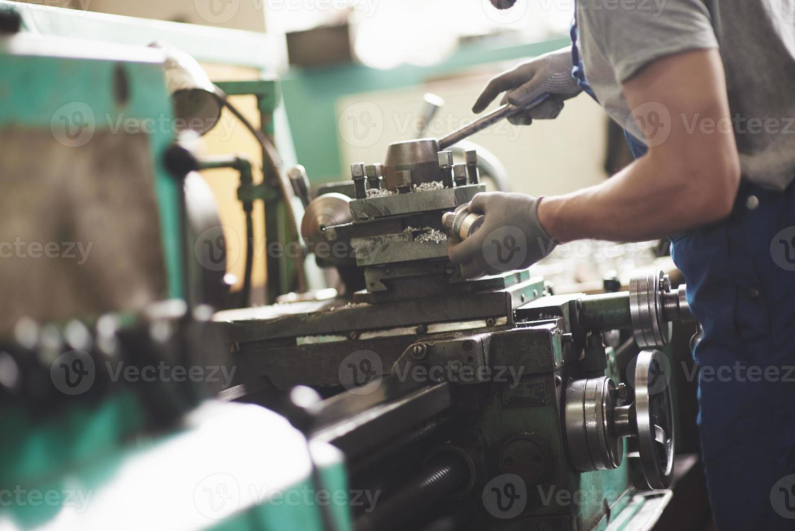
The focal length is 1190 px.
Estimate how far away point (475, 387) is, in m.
1.424
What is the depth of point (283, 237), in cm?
206.0
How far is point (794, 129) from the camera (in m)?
1.328
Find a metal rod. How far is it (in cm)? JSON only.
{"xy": [489, 121], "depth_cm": 164.3}
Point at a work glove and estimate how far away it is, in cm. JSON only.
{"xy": [533, 86], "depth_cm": 166.2}
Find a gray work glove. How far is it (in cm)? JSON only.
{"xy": [502, 236], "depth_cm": 140.1}
